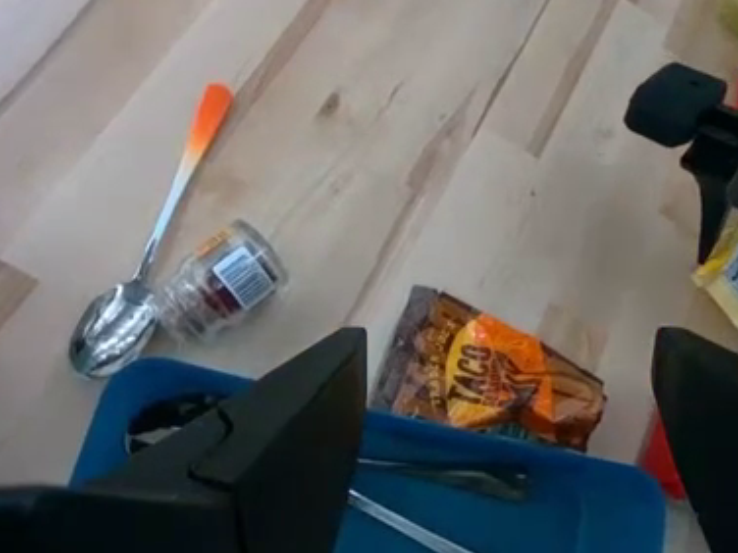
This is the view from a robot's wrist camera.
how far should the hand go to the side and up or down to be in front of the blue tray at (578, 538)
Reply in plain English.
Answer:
Translate 2.1 in right and 8.5 in down.
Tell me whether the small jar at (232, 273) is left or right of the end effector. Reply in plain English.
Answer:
I'm going with left.
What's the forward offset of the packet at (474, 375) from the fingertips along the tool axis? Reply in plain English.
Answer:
Something like 8.0 in.
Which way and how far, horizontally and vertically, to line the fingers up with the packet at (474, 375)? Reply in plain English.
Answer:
Needs 0.1 in left and 5.1 in down to point at the packet at (474, 375).
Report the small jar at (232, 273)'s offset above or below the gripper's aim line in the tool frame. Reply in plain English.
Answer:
In the gripper's own frame, the vertical correction needed to align with the small jar at (232, 273) is 2.4 in down.
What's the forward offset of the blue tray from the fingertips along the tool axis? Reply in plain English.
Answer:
Around 6.9 in to go.
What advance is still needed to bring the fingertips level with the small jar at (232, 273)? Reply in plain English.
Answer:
About 7.0 in.
